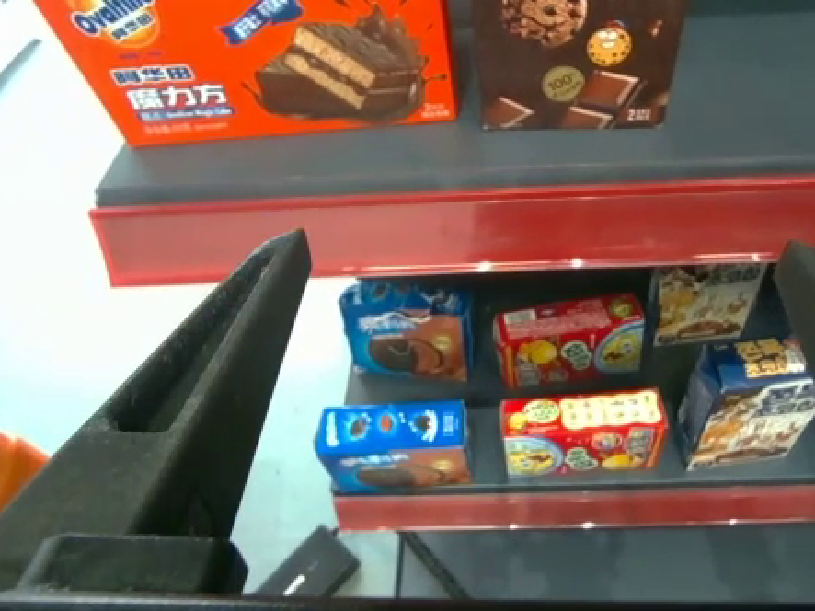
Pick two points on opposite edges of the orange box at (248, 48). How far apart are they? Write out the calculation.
Actual span ≈ 16.6 cm
Edge pixels: (67, 48), (447, 48)
Apparent span = 447 - 67 = 380 px
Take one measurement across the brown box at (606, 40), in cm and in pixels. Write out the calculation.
Actual span ≈ 8.3 cm
Edge pixels: (477, 40), (677, 40)
Apparent span = 677 - 477 = 200 px
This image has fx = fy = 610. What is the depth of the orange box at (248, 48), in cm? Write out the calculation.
Depth = focal length * actual span / apparent span = 610 * 16.6 / 380 = 26.6 cm
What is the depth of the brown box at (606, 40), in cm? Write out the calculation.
Depth = focal length * actual span / apparent span = 610 * 8.3 / 200 = 25.3 cm
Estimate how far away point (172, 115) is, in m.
0.29
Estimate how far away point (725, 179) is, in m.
0.27
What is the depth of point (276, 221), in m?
0.28
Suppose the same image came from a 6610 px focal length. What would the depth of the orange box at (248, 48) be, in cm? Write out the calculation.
Depth = focal length * actual span / apparent span = 6610 * 16.6 / 380 = 288.8 cm
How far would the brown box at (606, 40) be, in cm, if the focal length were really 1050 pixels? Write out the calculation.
Depth = focal length * actual span / apparent span = 1050 * 8.3 / 200 = 43.6 cm
